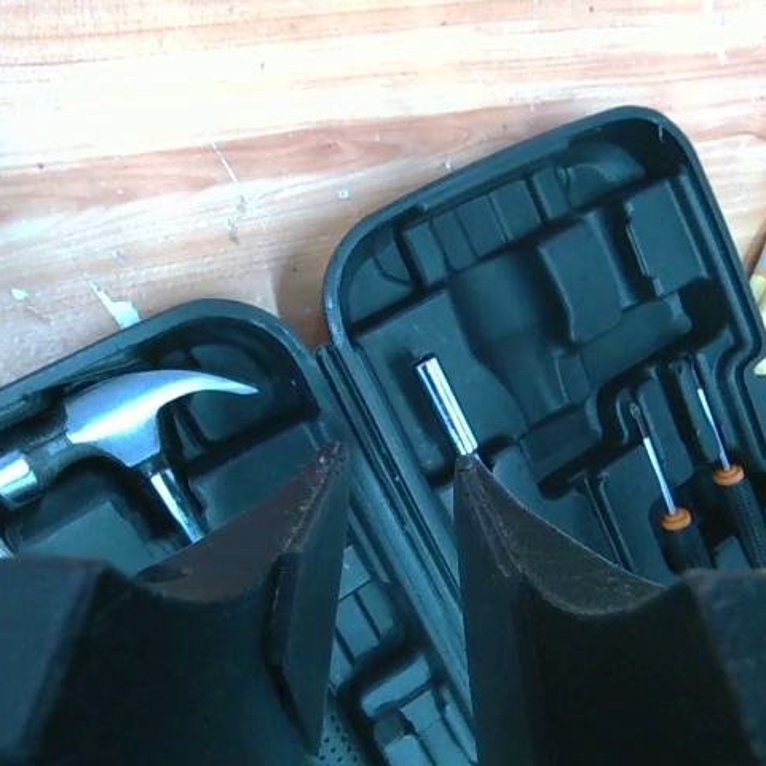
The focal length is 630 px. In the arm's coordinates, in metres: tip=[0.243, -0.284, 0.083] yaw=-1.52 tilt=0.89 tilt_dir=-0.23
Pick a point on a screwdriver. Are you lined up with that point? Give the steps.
Screwdriver: pixel (685, 543)
Spot straight below the gripper: (359, 446)
Gap right in the image: about 0.130 m
Gap up in the image: about -0.040 m
Image right, in the arm's axes = (cos(yaw), sin(yaw)) = (cos(-1.52), sin(-1.52)) = (0.051, -0.999)
Image up, in the arm's axes = (-sin(yaw), cos(yaw)) = (0.999, 0.051)
Move = gap right * image right + gap up * image up = 0.130 * (0.051, -0.999) + (-0.040) * (0.999, 0.051) = (-0.033, -0.132) m
Target = tip + move = (0.243, -0.284) + (-0.033, -0.132) = (0.210, -0.416) m
Distance to move = sqrt((-0.033)^2 + (-0.132)^2) = 0.136 m
Lined up (within 0.02 m)? 0.136 >= 0.02, so no
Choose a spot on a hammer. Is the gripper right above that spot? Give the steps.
Hammer: pixel (107, 422)
Spot straight below the gripper: (359, 446)
Gap right in the image: about -0.069 m
Gap up in the image: about 0.006 m
Image right, in the arm's axes = (cos(yaw), sin(yaw)) = (cos(-1.52), sin(-1.52)) = (0.051, -0.999)
Image up, in the arm's axes = (-sin(yaw), cos(yaw)) = (0.999, 0.051)
Move = gap right * image right + gap up * image up = -0.069 * (0.051, -0.999) + 0.006 * (0.999, 0.051) = (0.002, 0.069) m
Target = tip + move = (0.243, -0.284) + (0.002, 0.069) = (0.245, -0.215) m
Distance to move = sqrt(0.002^2 + 0.069^2) = 0.069 m
Lined up (within 0.02 m)? 0.069 >= 0.02, so no
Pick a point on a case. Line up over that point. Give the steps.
Case: pixel (568, 272)
Spot straight below the gripper: (359, 446)
Gap right in the image: about 0.073 m
Gap up in the image: about 0.057 m
Image right, in the arm's axes = (cos(yaw), sin(yaw)) = (cos(-1.52), sin(-1.52)) = (0.051, -0.999)
Image up, in the arm's axes = (-sin(yaw), cos(yaw)) = (0.999, 0.051)
Move = gap right * image right + gap up * image up = 0.073 * (0.051, -0.999) + 0.057 * (0.999, 0.051) = (0.061, -0.070) m
Target = tip + move = (0.243, -0.284) + (0.061, -0.070) = (0.304, -0.354) m
Distance to move = sqrt(0.061^2 + (-0.070)^2) = 0.093 m
Lined up before the move (within 0.02 m)? 0.093 >= 0.02, so no
